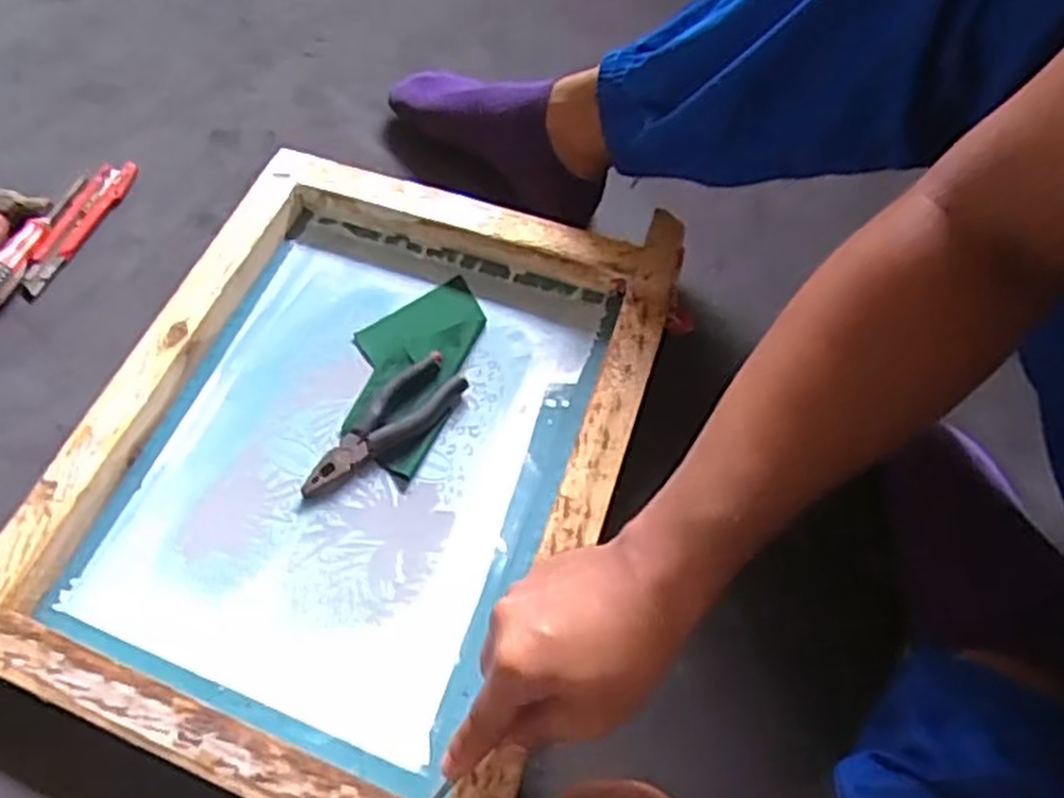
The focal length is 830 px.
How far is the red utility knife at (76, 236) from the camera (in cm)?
75.9
